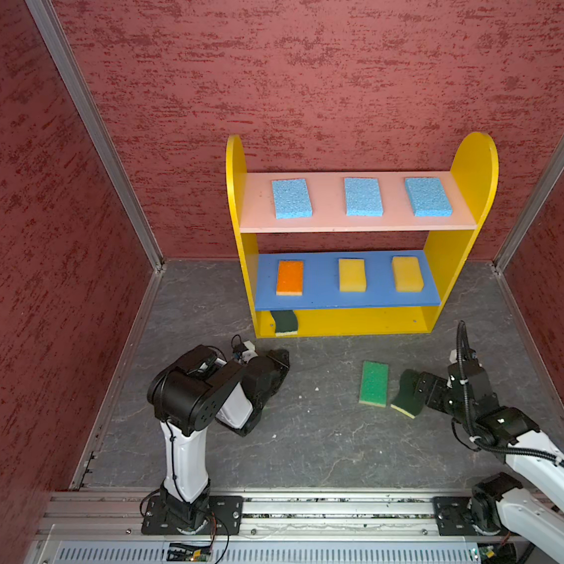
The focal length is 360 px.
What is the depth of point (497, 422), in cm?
59.6
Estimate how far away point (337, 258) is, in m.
1.009
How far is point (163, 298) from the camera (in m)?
1.150
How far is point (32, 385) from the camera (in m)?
0.718
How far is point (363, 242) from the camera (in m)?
1.199
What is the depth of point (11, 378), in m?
0.675
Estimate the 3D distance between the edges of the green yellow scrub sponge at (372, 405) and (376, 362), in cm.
11.6
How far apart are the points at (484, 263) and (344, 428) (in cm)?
76.2
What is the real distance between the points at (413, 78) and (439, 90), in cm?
7.3
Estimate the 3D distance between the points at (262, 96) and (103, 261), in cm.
59.9
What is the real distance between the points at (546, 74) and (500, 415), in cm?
76.3
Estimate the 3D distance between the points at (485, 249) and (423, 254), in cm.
32.1
